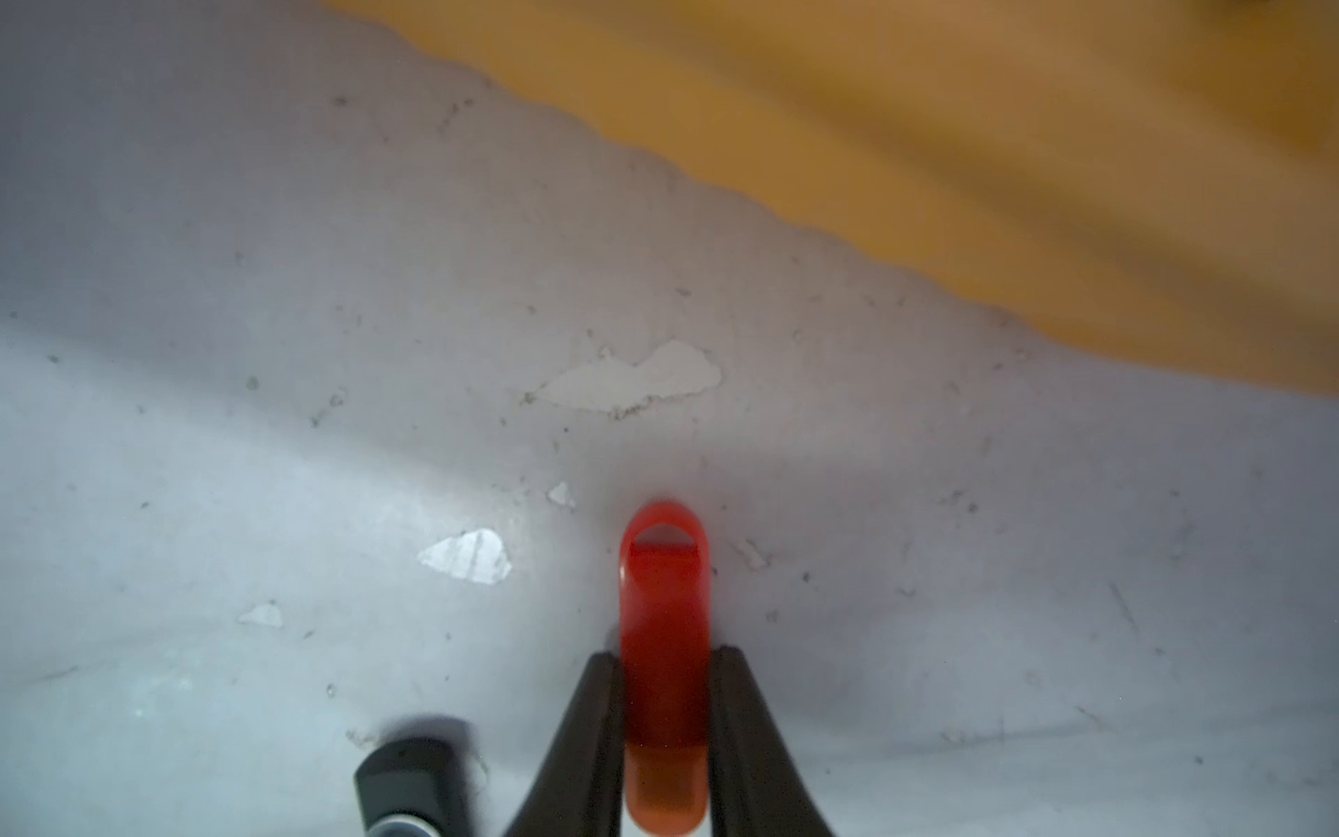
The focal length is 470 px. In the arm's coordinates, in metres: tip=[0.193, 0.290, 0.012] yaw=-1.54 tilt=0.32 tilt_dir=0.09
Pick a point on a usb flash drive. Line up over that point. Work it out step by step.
Usb flash drive: pixel (662, 638)
Going straight down, the gripper lands at: (664, 679)
Gap right in the image ~ -0.001 m
Gap up in the image ~ 0.015 m
Image right, in the arm's axes = (cos(yaw), sin(yaw)) = (cos(-1.54), sin(-1.54)) = (0.031, -1.000)
Image up, in the arm's axes = (-sin(yaw), cos(yaw)) = (1.000, 0.031)
Move = gap right * image right + gap up * image up = -0.001 * (0.031, -1.000) + 0.015 * (1.000, 0.031) = (0.015, 0.001) m
Target = tip + move = (0.193, 0.290) + (0.015, 0.001) = (0.208, 0.291) m
Distance to move = sqrt(0.015**2 + 0.001**2) = 0.015 m
Lined up before moving (within 0.02 m)? 0.015 < 0.02, so yes
